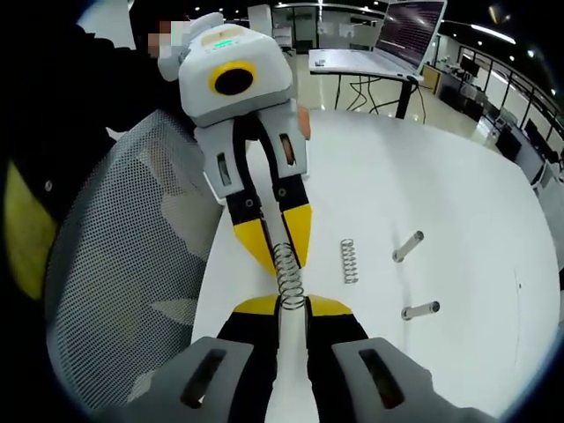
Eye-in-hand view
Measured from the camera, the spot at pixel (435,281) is 17.9 cm away.
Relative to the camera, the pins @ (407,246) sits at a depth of 17.6 cm.
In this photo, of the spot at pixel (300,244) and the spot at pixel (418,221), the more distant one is the spot at pixel (418,221).
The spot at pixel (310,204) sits 26.4 cm from the camera.
